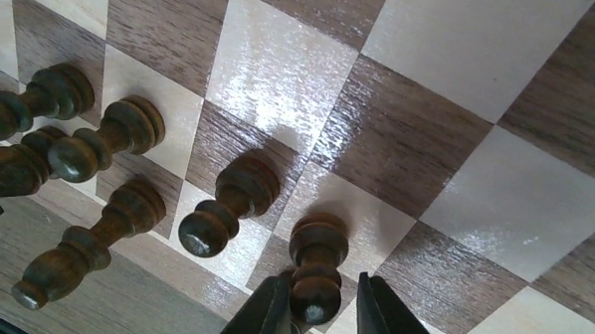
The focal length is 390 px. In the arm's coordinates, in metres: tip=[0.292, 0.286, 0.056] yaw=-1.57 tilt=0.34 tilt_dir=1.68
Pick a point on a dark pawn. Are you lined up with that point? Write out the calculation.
Dark pawn: at (58, 92)
Where the gripper would land: (322, 298)
Offset right in the image ≈ -0.077 m
Offset up in the image ≈ 0.043 m
Image right, in the arm's axes = (cos(yaw), sin(yaw)) = (cos(-1.57), sin(-1.57)) = (0.001, -1.000)
Image up, in the arm's axes = (-sin(yaw), cos(yaw)) = (1.000, 0.001)
Move = offset right × image right + offset up × image up = -0.077 × (0.001, -1.000) + 0.043 × (1.000, 0.001) = (0.043, 0.077) m
Goal = tip + move = (0.292, 0.286) + (0.043, 0.077) = (0.335, 0.363) m
Distance to move = √(0.043² + 0.077²) = 0.088 m
Lined up (within 0.02 m)? 0.088 ≥ 0.02, so no
